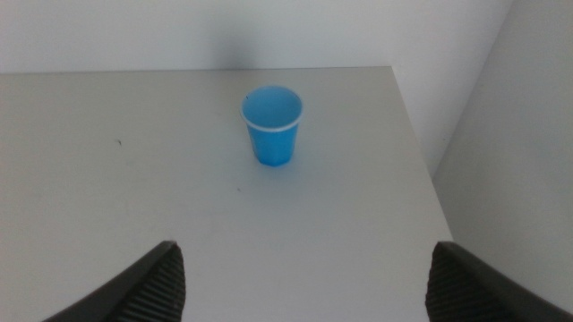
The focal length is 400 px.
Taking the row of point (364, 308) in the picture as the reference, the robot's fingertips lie above it.
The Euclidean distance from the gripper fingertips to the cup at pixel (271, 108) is 14.7 inches.
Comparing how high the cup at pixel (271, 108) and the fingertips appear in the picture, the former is higher.
